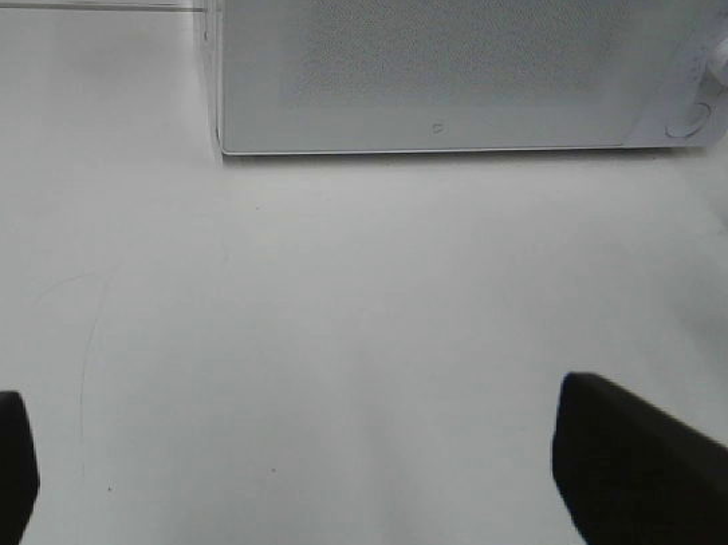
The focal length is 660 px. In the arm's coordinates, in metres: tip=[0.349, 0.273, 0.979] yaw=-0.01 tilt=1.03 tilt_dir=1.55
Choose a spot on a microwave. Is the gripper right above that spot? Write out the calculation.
Microwave: pixel (447, 67)
Where the gripper would land: below the picture
Error right in the picture ≈ 0.118 m
Error up in the picture ≈ 0.378 m
Picture right, in the arm's axes = (cos(yaw), sin(yaw)) = (cos(-0.01), sin(-0.01)) = (1.000, -0.010)
Picture up, in the arm's axes = (-sin(yaw), cos(yaw)) = (0.010, 1.000)
Move = error right × picture right + error up × picture up = 0.118 × (1.000, -0.010) + 0.378 × (0.010, 1.000) = (0.122, 0.377) m
Goal = tip + move = (0.349, 0.273) + (0.122, 0.377) = (0.471, 0.650) m
Distance to move = √(0.122² + 0.377²) = 0.396 m
Lined up (within 0.02 m)? 0.396 ≥ 0.02, so no
